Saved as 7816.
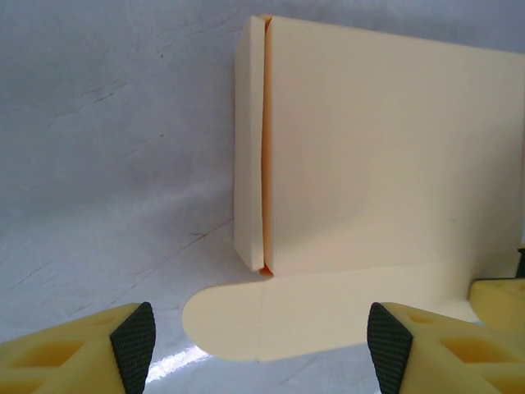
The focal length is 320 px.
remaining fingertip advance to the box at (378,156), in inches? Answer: 2.7 inches
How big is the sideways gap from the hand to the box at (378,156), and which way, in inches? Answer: Right: 2.1 inches
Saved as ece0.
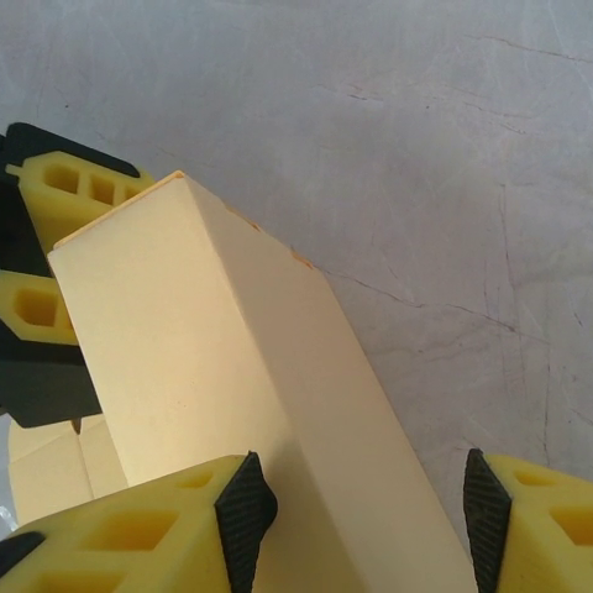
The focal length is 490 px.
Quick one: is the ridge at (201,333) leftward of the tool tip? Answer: Yes
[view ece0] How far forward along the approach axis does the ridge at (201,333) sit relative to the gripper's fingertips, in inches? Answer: 1.0 inches
